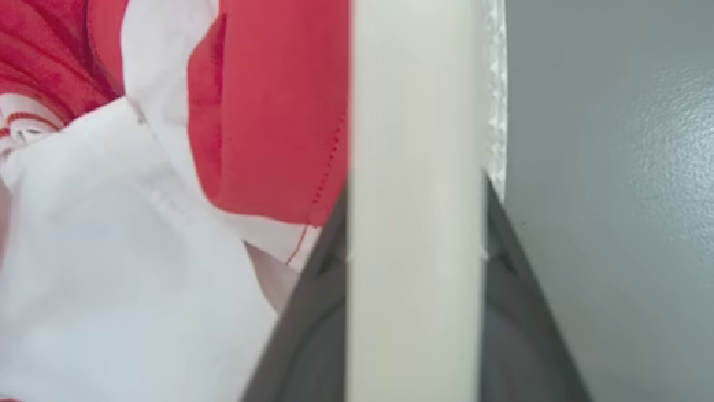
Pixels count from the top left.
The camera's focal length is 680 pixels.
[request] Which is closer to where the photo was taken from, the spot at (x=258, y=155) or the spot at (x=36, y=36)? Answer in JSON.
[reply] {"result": "spot at (x=258, y=155)"}
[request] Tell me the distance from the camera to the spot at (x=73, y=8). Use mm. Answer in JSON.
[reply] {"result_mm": 212}
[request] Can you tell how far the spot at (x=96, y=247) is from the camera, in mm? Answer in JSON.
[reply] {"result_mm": 191}
